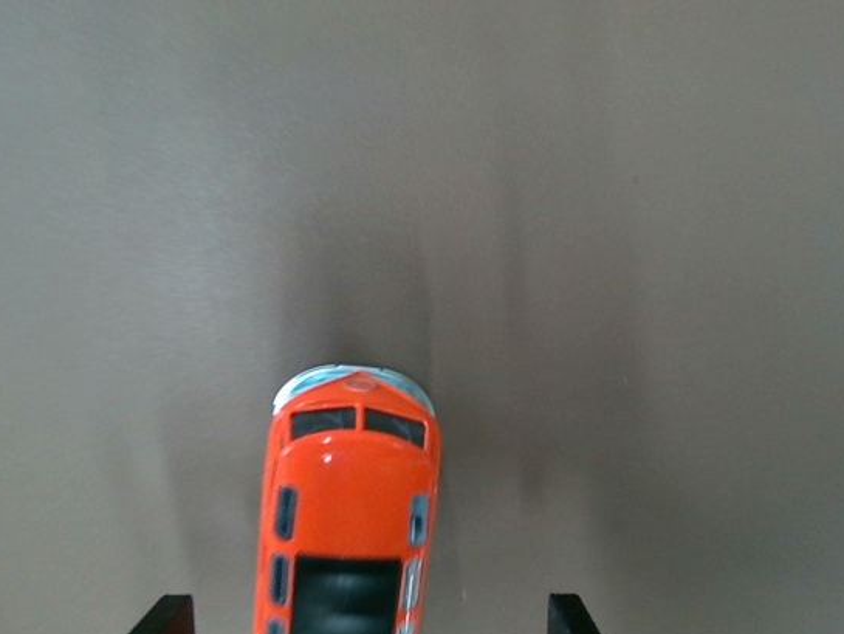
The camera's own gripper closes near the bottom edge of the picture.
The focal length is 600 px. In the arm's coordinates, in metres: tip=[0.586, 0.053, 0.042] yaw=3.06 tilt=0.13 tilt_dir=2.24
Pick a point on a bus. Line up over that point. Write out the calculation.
Bus: pixel (346, 583)
Going straight down, the gripper lands at: (372, 605)
Offset right in the picture ≈ -0.006 m
Offset up in the picture ≈ 0.011 m
Picture right, in the arm's axes = (cos(yaw), sin(yaw)) = (cos(3.06), sin(3.06)) = (-0.997, 0.082)
Picture up, in the arm's axes = (-sin(yaw), cos(yaw)) = (-0.082, -0.997)
Move = offset right × picture right + offset up × picture up = -0.006 × (-0.997, 0.082) + 0.011 × (-0.082, -0.997) = (0.005, -0.011) m
Target = tip + move = (0.586, 0.053) + (0.005, -0.011) = (0.591, 0.042) m
Length of the move = √(0.005² + (-0.011)²) = 0.012 m
Already lined up (within 0.02 m)? 0.012 < 0.02, so yes
